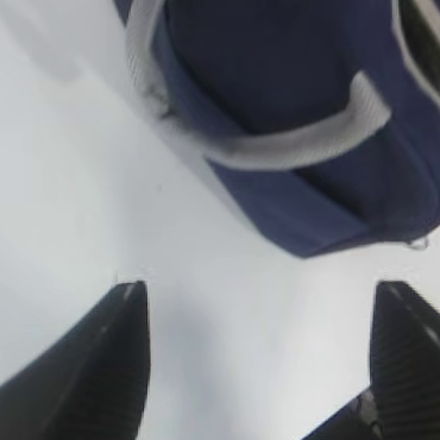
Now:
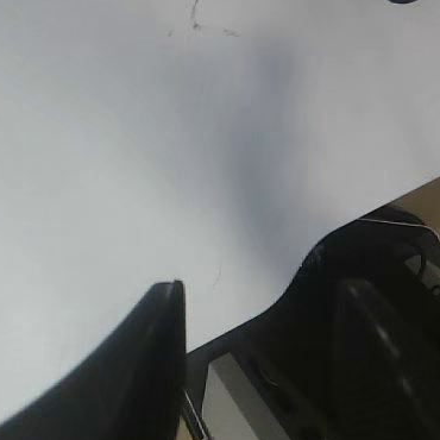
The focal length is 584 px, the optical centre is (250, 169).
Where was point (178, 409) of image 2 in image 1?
on the gripper
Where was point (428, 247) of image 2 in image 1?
hidden
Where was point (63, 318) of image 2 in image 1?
out of view
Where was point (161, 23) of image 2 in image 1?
[64, 322]
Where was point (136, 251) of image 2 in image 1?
out of view
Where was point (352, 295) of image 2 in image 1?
on the gripper
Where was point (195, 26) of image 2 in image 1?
hidden
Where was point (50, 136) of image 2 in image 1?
out of view
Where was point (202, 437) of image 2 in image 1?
out of view
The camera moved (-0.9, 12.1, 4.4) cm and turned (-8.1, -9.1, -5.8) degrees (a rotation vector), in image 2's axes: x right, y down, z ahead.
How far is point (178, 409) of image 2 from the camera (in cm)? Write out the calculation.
In image 1: it moves with the camera, so can't triangulate
Depth ≈ 11.4 cm
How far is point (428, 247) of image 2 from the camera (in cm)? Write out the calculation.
In image 1: hidden, so can't triangulate
Depth ≈ 112.1 cm
